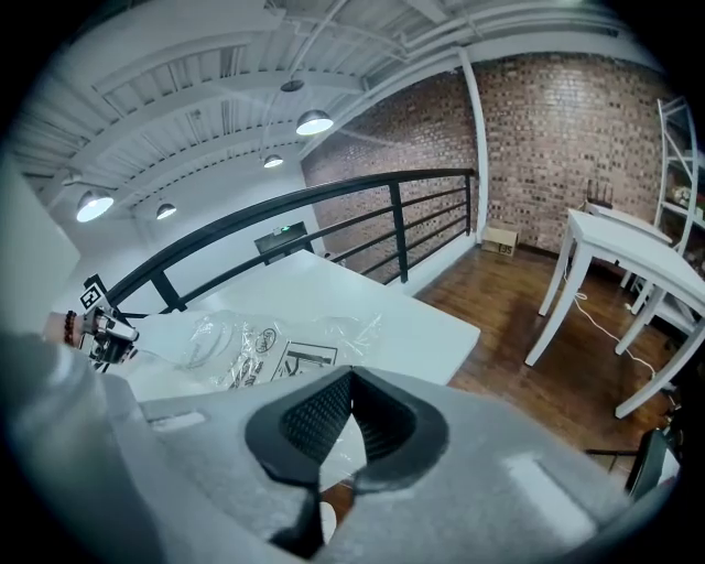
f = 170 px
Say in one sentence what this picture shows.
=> A fisheye view from a gripper shows a white table with clear plastic packaging on it, beside a dark railing in a room with a brick wall and wooden floor.
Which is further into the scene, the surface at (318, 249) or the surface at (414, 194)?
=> The surface at (318, 249)
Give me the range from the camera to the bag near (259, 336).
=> Approximately 0.25 m
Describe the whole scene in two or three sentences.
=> The camera looks past a gripper with dark, textured jaws toward a white tabletop where clear printed plastic is lying. A dark railing runs behind the table, and white tables and a white shelving unit stand on the wooden floor to the right. Dome-shaped lamps hang from a white ceiling, and one wall is brick.
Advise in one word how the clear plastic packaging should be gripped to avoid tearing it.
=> Gently
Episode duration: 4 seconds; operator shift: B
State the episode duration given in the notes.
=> The episode duration is 4 seconds.
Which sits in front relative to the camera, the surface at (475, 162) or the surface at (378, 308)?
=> The surface at (378, 308)
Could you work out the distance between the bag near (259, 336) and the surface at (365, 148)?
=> Approximately 3.78 m
